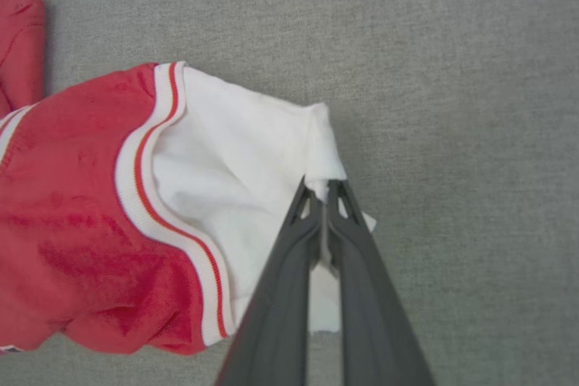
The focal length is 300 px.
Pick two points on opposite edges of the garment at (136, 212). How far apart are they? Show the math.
Real size ~ 14.1 cm
Edges: (136, 66), (136, 349)
Apparent size = 349 - 66 = 283 px
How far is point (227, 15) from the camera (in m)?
0.168
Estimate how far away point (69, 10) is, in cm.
19.7
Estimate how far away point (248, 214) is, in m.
0.134
